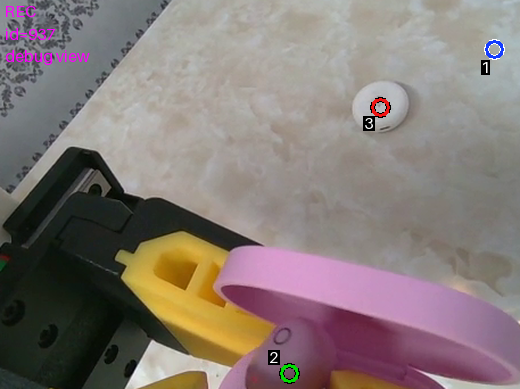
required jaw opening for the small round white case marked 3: 4.9 cm
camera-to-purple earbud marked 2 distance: 8.6 cm
